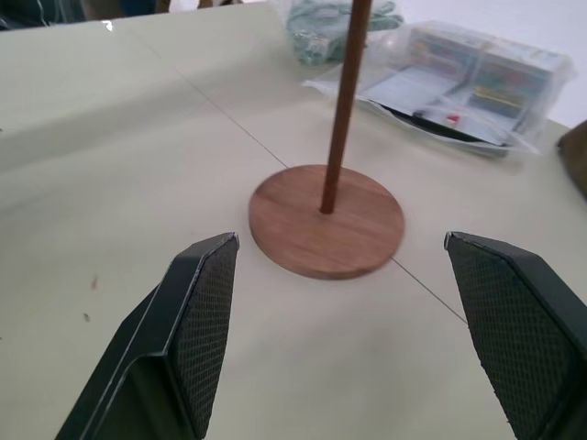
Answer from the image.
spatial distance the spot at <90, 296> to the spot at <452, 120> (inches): 18.4
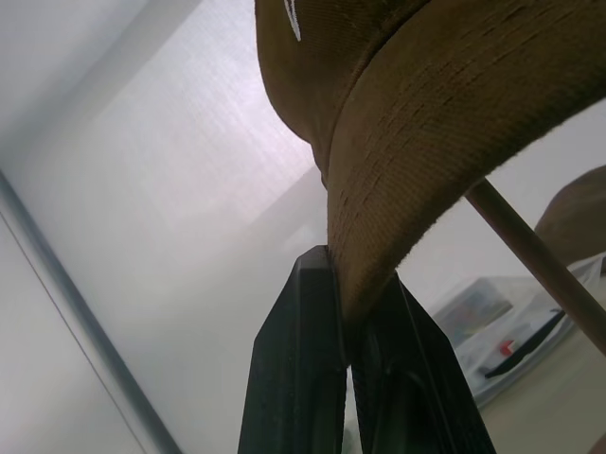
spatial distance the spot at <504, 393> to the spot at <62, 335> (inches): 35.2
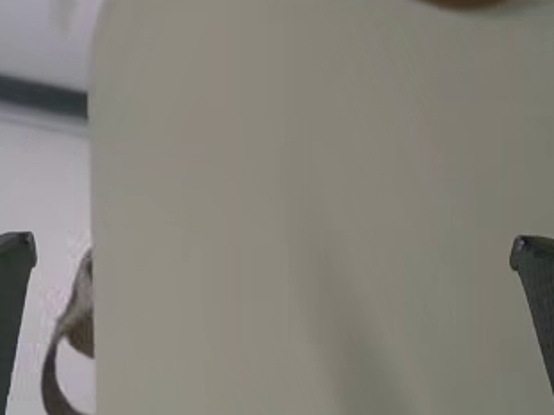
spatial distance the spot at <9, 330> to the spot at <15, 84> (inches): 39.6
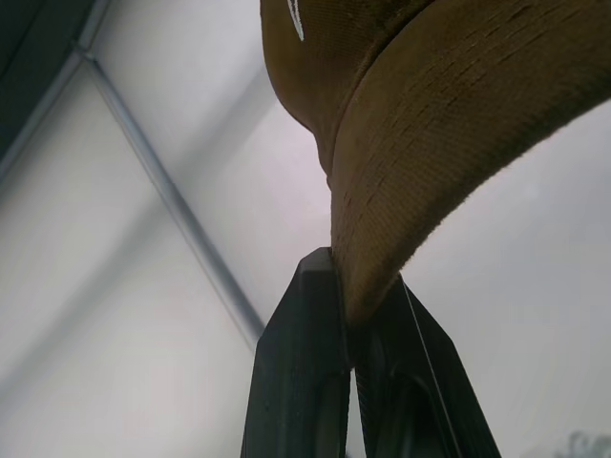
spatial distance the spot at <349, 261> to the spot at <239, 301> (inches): 28.8
